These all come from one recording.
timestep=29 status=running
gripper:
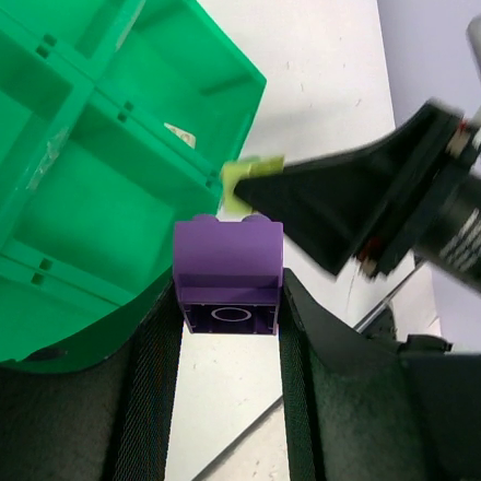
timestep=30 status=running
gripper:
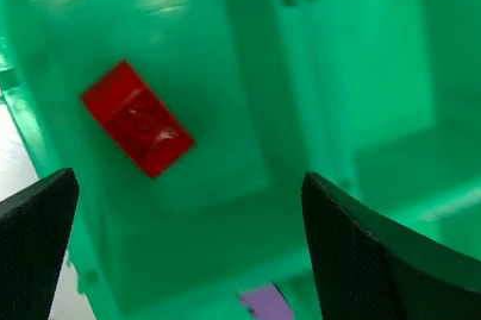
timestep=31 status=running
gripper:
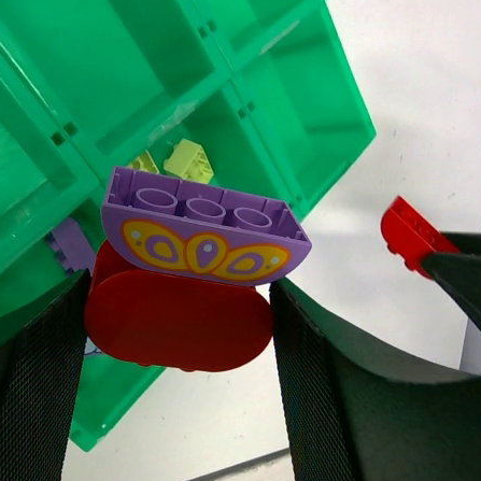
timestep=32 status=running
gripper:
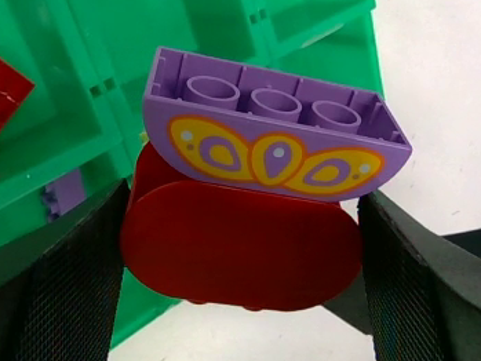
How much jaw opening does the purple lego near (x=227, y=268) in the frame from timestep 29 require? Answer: My estimate is 3.1 cm.
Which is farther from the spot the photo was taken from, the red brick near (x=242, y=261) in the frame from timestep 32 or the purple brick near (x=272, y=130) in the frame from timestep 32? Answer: My answer is the red brick.
